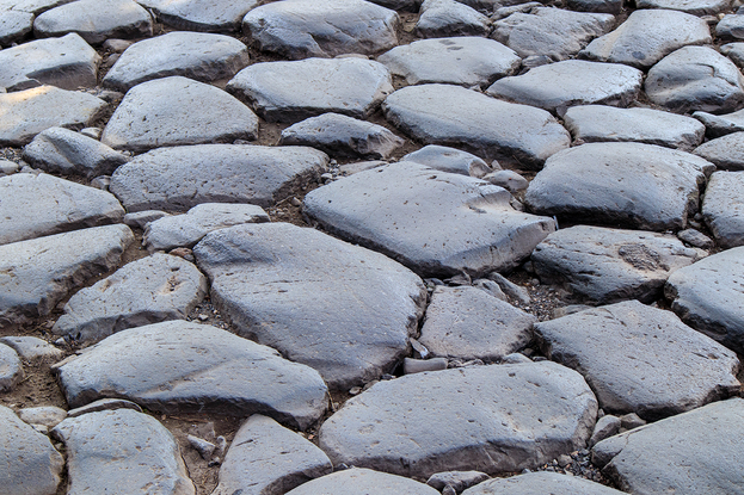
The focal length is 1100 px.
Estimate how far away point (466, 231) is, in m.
2.827
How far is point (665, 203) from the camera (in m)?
2.942
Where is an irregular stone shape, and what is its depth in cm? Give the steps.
Location: (465, 421)
Edges: (319, 435), (596, 407)
Size in pixels = √((596 − 319)² + (435 − 407)²) = 278 px
Actual size ≈ 58.5 cm
Depth = focal length × actual size ÷ size in pixels = 1100 × 58.5 ÷ 278 = 231.5 cm
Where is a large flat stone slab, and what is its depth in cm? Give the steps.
Location: (313, 298)
Edges: (196, 248), (413, 334)
Size in pixels = √((413 − 196)² + (334 − 248)²) = 233 px
Actual size ≈ 55.4 cm
Depth = focal length × actual size ÷ size in pixels = 1100 × 55.4 ÷ 233 = 261.5 cm
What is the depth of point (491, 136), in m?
3.260
